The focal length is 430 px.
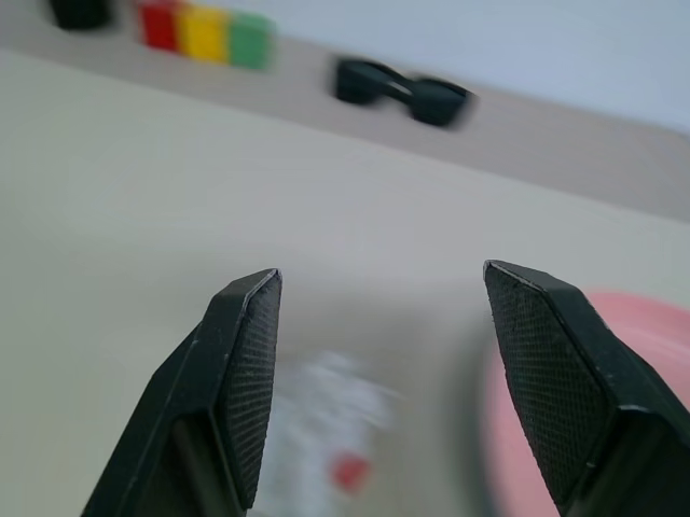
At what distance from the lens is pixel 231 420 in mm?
64

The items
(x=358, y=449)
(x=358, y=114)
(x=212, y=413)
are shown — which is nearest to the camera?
(x=212, y=413)

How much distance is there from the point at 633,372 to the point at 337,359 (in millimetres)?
125

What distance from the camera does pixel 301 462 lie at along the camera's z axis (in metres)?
0.145

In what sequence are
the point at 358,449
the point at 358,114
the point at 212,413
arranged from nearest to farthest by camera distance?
the point at 212,413 < the point at 358,449 < the point at 358,114

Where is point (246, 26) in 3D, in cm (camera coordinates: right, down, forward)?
(-8.7, -21.6, 39.6)

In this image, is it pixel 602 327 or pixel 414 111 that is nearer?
pixel 602 327

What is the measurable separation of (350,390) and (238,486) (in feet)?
0.339

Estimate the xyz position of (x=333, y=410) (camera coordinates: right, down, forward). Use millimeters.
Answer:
(-2, 58, 160)

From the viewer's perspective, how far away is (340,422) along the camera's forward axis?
0.517ft

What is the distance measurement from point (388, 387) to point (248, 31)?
1.197 feet

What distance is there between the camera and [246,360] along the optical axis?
0.235 ft

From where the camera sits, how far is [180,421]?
5.8 centimetres

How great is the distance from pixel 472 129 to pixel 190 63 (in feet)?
0.905

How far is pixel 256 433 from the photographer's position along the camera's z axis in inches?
2.95

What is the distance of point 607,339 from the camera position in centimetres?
6.6

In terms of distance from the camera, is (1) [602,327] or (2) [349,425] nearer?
(1) [602,327]

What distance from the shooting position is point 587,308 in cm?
7.2

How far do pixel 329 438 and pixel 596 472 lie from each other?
10.6cm

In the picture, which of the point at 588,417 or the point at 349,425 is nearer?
the point at 588,417

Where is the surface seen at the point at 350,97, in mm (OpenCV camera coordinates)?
(11, -149, 396)

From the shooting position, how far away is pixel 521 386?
8.3 cm
